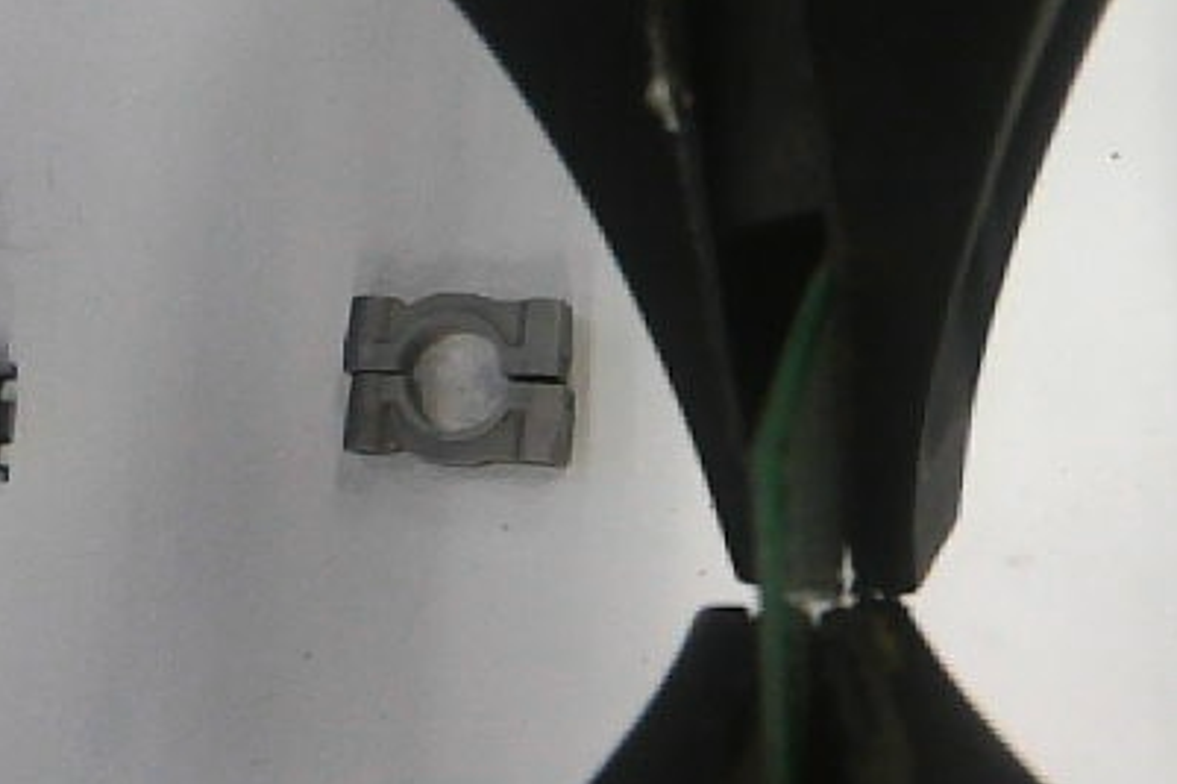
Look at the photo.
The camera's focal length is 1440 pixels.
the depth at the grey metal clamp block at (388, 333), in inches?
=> 13 inches.
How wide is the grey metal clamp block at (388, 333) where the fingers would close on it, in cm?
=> 5 centimetres.
